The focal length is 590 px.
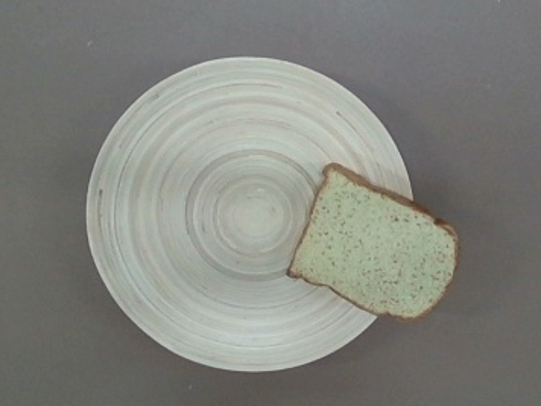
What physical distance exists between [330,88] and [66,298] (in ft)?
1.124

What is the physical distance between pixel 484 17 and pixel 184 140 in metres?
0.293

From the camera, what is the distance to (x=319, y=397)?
62.7cm

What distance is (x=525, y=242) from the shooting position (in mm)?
569

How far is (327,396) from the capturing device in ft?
2.055

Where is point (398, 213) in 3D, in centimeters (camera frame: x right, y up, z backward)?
(11.3, -0.9, -51.3)

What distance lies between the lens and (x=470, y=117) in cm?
54.3

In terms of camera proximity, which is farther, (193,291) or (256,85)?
(193,291)

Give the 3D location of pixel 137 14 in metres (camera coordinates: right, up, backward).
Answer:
(-0.119, 0.170, -0.539)

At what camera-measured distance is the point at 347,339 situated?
0.564 m

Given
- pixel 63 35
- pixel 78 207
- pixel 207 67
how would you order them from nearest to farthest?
1. pixel 207 67
2. pixel 63 35
3. pixel 78 207

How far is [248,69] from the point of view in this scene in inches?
20.06

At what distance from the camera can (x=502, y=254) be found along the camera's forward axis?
0.574 metres

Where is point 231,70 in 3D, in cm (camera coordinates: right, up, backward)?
(-3.3, 11.4, -51.0)

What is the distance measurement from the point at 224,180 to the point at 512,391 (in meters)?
0.380

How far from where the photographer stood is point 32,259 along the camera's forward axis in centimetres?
60.6

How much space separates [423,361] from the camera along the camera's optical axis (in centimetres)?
60.9

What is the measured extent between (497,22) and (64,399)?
0.580 m

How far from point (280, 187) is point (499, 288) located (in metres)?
0.246

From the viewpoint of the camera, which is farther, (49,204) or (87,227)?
(49,204)

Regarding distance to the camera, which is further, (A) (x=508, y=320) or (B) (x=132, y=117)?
(A) (x=508, y=320)

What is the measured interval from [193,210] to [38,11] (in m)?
0.226

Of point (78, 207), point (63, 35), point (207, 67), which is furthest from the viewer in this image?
point (78, 207)
